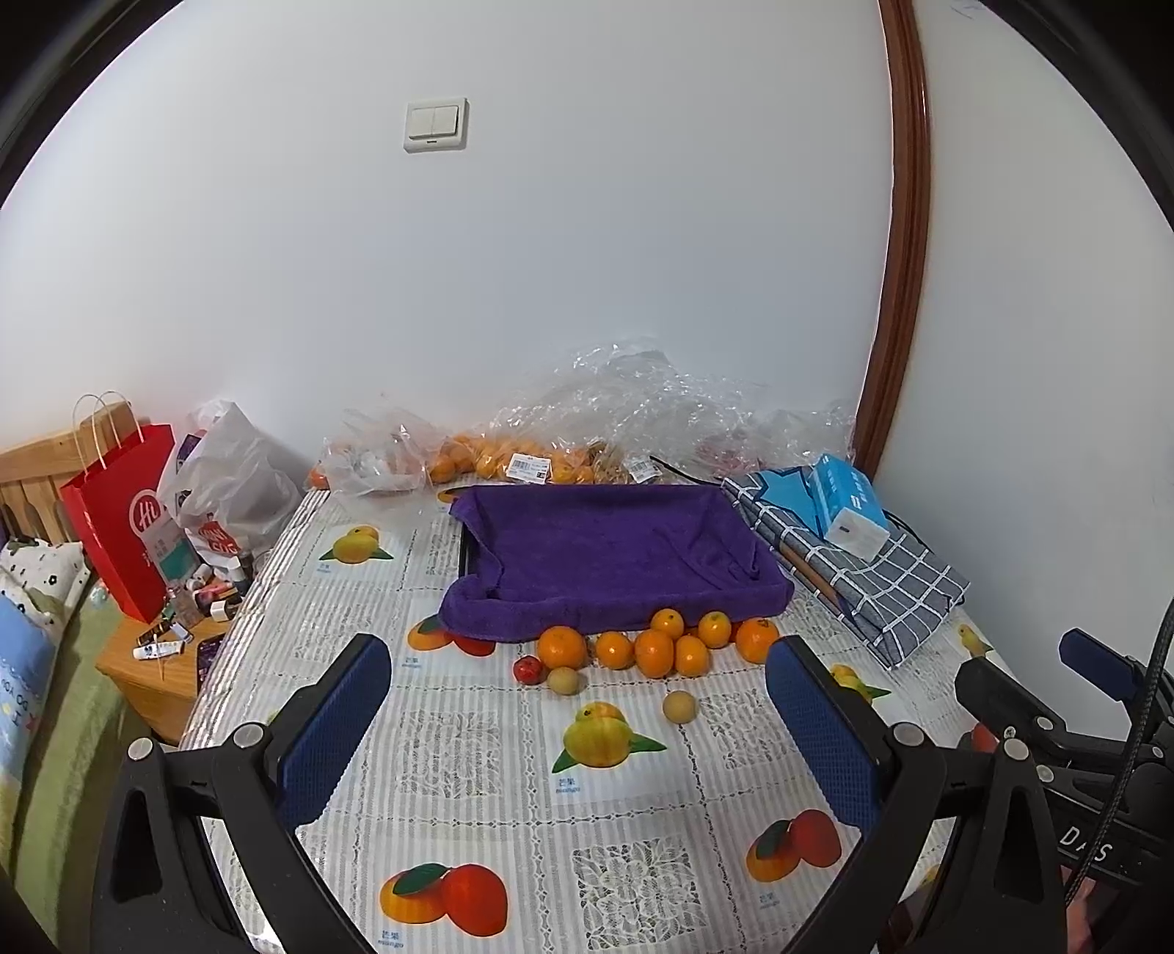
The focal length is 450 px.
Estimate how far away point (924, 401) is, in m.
0.618
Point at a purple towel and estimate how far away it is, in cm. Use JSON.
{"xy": [585, 558], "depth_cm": 49.6}
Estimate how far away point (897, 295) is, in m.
0.599
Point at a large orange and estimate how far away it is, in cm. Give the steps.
Position in the image: (560, 647)
Opposite edges: (537, 648), (586, 647)
Span in pixels = √((586 − 537)² + (648 − 647)²) = 49 px
Actual span ≈ 4.1 cm
Depth = focal length × actual span / span in pixels = 450 × 4.1 / 49 = 37.7 cm
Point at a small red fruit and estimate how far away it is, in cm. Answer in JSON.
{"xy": [527, 671], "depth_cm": 34.9}
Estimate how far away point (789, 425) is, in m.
0.730
